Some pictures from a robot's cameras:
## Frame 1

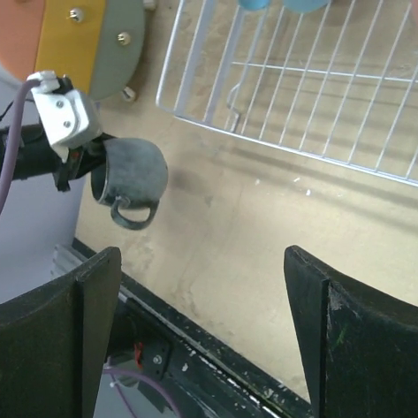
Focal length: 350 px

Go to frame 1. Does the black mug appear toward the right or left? Left.
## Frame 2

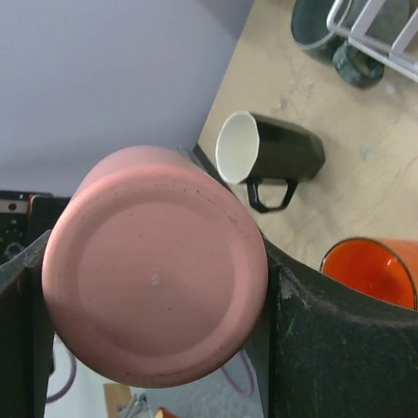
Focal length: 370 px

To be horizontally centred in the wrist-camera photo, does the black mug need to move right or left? Left.
